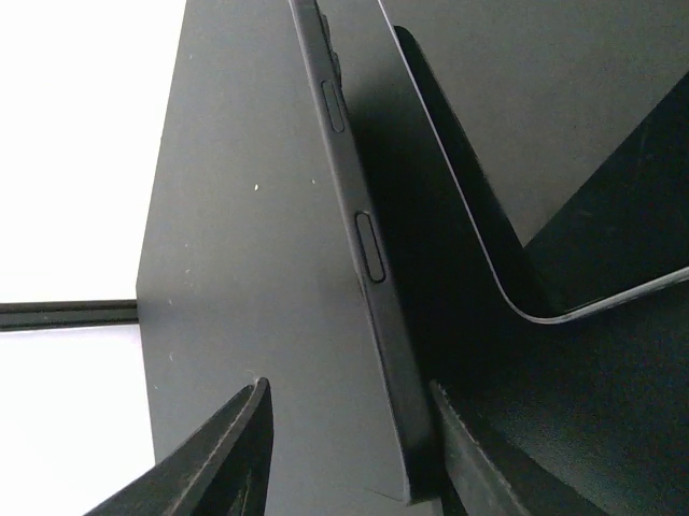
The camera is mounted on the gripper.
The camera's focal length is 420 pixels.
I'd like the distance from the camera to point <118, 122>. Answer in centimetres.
45.4 centimetres
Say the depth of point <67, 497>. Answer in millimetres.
480 millimetres
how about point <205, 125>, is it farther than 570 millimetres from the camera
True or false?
false
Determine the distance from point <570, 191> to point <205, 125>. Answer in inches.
11.9 inches
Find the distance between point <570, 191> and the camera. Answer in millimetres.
83 millimetres
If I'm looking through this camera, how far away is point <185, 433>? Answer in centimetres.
36.5 centimetres
